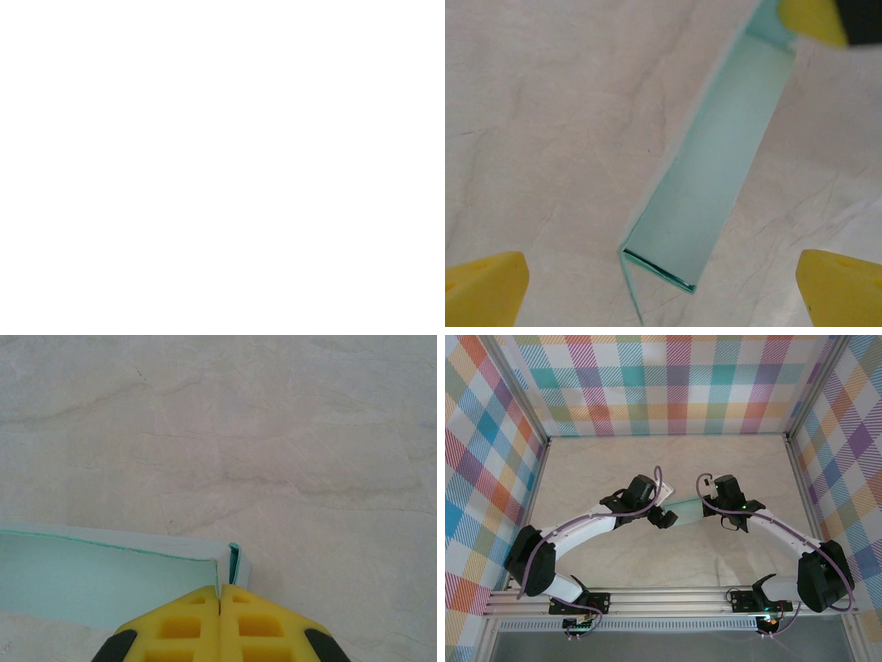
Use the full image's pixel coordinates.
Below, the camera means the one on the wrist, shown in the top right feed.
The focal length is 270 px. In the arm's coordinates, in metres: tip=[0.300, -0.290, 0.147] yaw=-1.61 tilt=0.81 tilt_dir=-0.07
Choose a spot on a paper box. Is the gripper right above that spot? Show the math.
Paper box: pixel (717, 170)
Going straight down, the gripper lands at: (659, 264)
Offset right in the picture ≈ 0.030 m
Offset up in the picture ≈ 0.044 m
Picture right, in the arm's axes = (cos(yaw), sin(yaw)) = (cos(-1.61), sin(-1.61)) = (-0.039, -0.999)
Picture up, in the arm's axes = (-sin(yaw), cos(yaw)) = (0.999, -0.039)
Move = offset right × picture right + offset up × picture up = 0.030 × (-0.039, -0.999) + 0.044 × (0.999, -0.039) = (0.043, -0.032) m
New position = tip + move = (0.300, -0.290) + (0.043, -0.032) = (0.343, -0.322) m
Length of the move = √(0.043² + (-0.032)²) = 0.054 m
Lined up (within 0.02 m)? 0.054 ≥ 0.02, so no
